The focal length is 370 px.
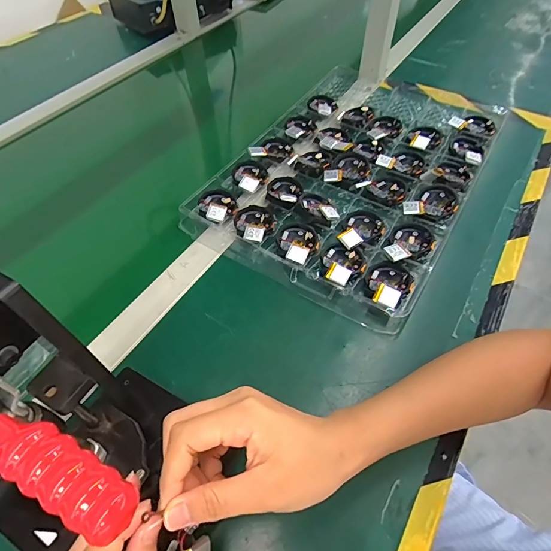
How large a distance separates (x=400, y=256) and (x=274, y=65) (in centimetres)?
77.0

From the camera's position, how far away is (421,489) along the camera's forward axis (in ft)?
0.958

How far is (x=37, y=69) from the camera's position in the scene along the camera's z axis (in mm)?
836

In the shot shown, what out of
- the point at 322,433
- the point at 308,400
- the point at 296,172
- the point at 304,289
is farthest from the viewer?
the point at 296,172

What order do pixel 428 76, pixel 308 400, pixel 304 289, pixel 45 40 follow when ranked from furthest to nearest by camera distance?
pixel 45 40 > pixel 428 76 > pixel 304 289 > pixel 308 400

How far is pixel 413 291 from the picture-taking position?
0.386 m

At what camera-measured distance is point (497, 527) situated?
0.400 m

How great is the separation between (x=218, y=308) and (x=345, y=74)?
507mm

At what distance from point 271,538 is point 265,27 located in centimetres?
106.5

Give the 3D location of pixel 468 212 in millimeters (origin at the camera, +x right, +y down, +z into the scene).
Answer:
(241, -78, 461)

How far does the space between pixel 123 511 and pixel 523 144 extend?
2.129ft

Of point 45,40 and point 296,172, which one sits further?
point 45,40

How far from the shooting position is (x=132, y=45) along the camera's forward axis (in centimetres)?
81.6

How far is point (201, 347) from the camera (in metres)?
0.369

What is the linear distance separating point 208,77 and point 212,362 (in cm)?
81.5

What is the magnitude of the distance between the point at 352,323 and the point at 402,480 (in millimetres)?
143

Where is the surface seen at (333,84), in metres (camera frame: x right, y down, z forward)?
(0.102, -0.335, 0.647)

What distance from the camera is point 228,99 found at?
38.72 inches

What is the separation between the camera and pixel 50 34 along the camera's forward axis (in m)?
0.882

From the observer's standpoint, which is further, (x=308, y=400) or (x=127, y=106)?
(x=127, y=106)

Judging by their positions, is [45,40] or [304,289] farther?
[45,40]

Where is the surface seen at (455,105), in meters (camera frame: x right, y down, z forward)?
(0.297, -0.280, 0.608)

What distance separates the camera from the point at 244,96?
40.34 inches
